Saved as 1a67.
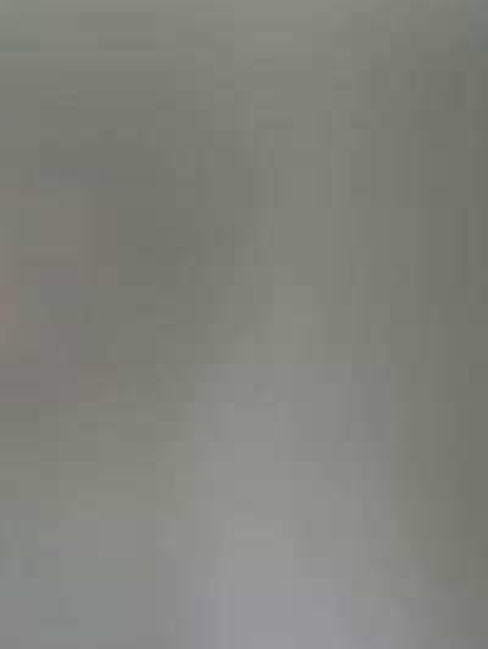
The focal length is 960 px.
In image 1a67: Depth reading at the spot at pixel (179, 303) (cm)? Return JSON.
{"result_cm": 39.0}
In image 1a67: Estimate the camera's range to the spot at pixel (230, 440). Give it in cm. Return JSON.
{"result_cm": 37.3}
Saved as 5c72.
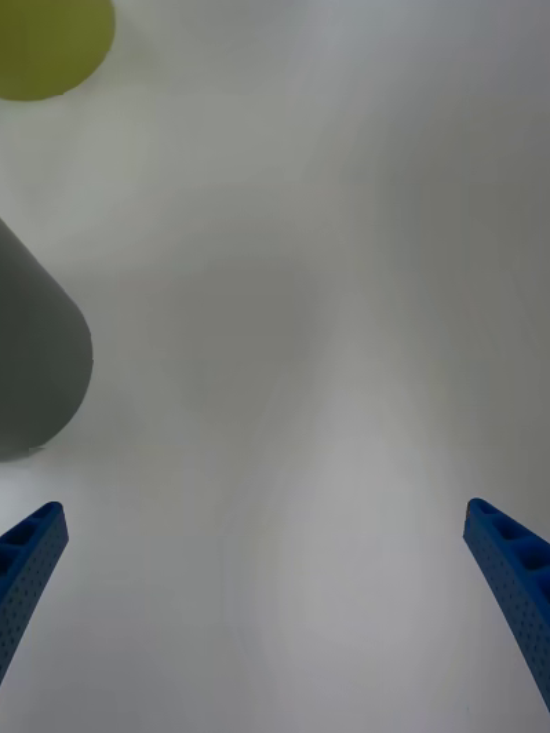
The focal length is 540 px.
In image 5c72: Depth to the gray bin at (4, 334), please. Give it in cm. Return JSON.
{"result_cm": 28.8}
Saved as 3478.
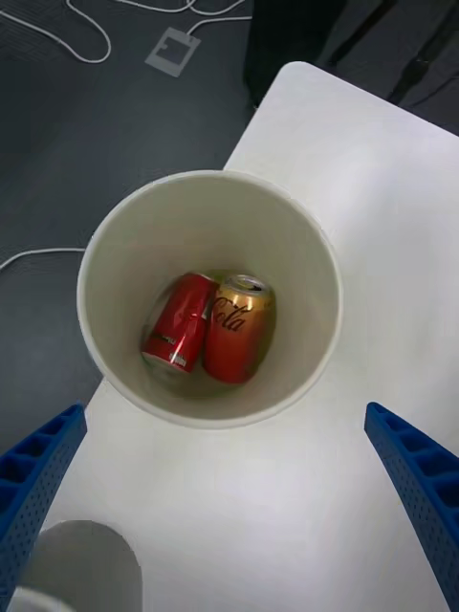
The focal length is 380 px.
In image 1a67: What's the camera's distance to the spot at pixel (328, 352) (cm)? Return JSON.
{"result_cm": 38.9}
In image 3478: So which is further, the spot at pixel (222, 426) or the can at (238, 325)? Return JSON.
{"result": "can at (238, 325)"}
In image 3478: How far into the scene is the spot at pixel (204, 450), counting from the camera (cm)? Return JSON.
{"result_cm": 48.0}
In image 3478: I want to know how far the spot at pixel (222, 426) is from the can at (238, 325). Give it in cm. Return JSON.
{"result_cm": 15.0}
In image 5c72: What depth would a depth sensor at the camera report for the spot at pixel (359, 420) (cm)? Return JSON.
{"result_cm": 41.0}
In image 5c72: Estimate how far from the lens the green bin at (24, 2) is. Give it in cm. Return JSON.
{"result_cm": 40.2}
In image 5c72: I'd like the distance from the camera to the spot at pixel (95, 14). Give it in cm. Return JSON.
{"result_cm": 46.8}
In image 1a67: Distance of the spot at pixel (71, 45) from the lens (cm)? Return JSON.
{"result_cm": 43.1}
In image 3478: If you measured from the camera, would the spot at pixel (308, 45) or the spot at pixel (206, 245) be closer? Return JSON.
{"result": "spot at pixel (206, 245)"}
